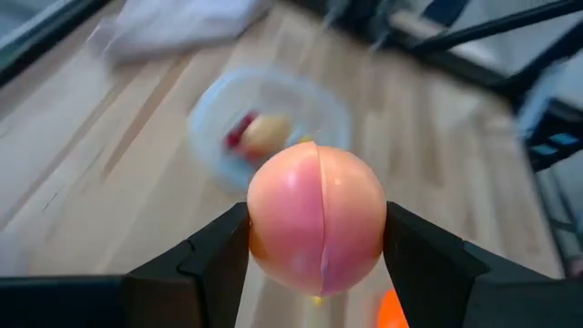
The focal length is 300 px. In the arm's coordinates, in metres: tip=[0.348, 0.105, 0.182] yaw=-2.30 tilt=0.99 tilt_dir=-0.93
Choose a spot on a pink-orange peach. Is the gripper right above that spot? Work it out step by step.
Pink-orange peach: at (316, 203)
Going straight down, the gripper lands at: (320, 218)
Offset right in the image ~ -0.008 m
Offset up in the image ~ -0.005 m (as if seen from straight overhead; perspective puts the point's pixel above the landing spot)
Image right, in the arm's axes = (cos(yaw), sin(yaw)) = (cos(-2.30), sin(-2.30)) = (-0.666, -0.746)
Image up, in the arm's axes = (-sin(yaw), cos(yaw)) = (0.746, -0.666)
Move = offset right * image right + offset up * image up = -0.008 * (-0.666, -0.746) + (-0.005) * (0.746, -0.666) = (0.002, 0.009) m
Goal = tip + move = (0.348, 0.105) + (0.002, 0.009) = (0.350, 0.114) m
Length of the move = sqrt(0.002**2 + 0.009**2) = 0.009 m
Lined up (within 0.02 m)? 0.009 < 0.02, so yes
